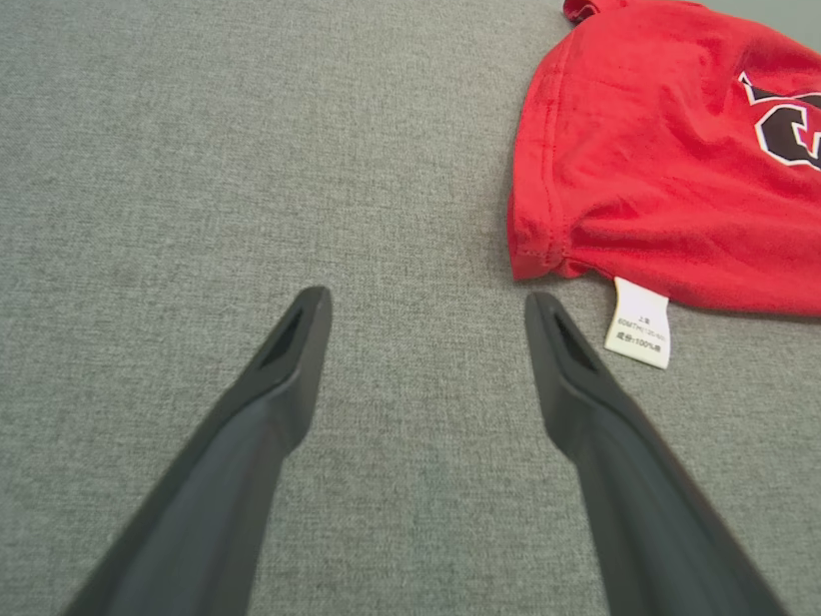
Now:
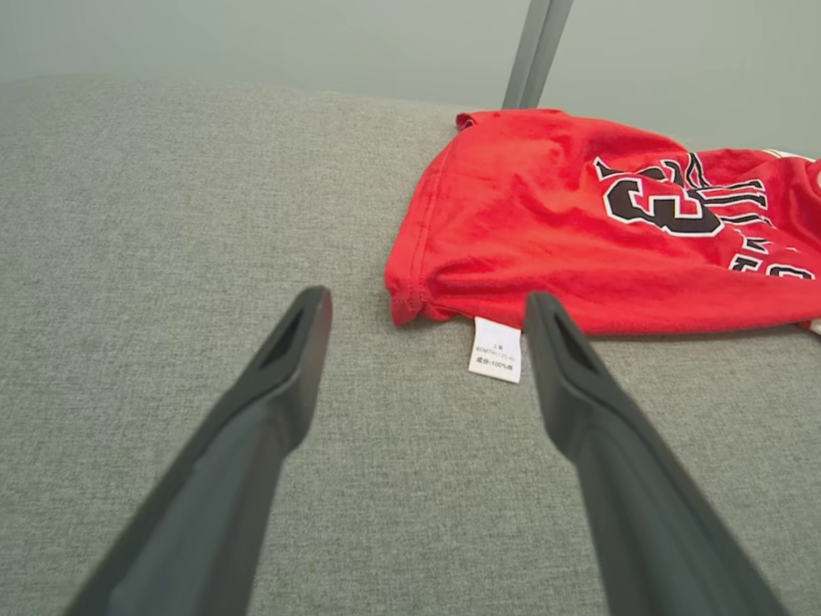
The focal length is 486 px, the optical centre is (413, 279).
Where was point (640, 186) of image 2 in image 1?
[805, 117]
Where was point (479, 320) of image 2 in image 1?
[621, 283]
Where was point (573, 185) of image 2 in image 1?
[717, 106]
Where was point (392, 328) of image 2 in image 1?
[508, 283]
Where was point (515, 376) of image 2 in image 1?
[663, 360]
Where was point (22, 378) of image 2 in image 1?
[35, 318]
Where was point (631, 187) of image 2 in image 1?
[794, 117]
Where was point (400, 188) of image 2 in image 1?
[505, 89]
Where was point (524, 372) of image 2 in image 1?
[673, 356]
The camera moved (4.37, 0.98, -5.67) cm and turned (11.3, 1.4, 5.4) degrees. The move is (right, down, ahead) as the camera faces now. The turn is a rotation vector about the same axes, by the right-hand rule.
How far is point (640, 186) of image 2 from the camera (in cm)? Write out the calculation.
Match in image 1: (805, 117)
Lens distortion: too large to triangulate
Estimated depth ≈ 33.0 cm
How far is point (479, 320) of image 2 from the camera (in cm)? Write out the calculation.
Match in image 1: (621, 283)
Lens distortion: small
Without the rotation = (621, 283) rotated by (-11.3, -1.4, -5.4) degrees = (615, 360)
Shift in x = 615 - 479 = 136 px
Pixels from centre = 615 - 413 = 202 px
Depth = (focal length * move right - pixels from centre * move ahead) / shift = (486 * 4.37 - 202 * (-5.67)) / 136 = (2123.82 - (-1145.34)) / 136 = 3269.16 / 136 = 24.0 cm
